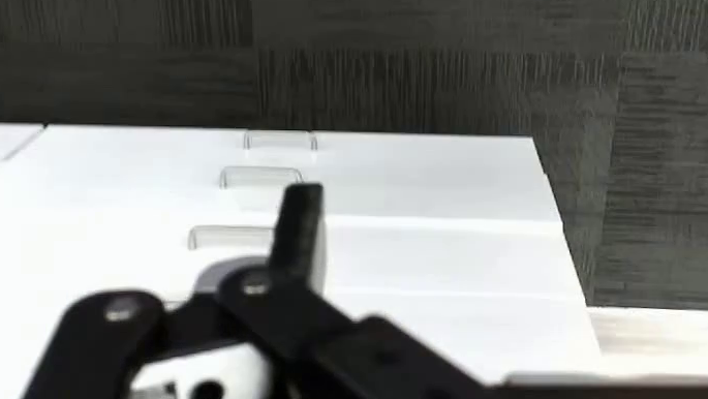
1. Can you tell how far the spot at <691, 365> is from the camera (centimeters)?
151.4 centimeters.
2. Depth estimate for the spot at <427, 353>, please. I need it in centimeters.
9.5 centimeters.
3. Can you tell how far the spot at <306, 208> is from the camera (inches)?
5.7 inches.
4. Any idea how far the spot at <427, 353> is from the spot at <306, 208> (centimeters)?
5.6 centimeters.
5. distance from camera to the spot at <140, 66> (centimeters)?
130.6 centimeters.
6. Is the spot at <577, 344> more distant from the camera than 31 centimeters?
Yes.
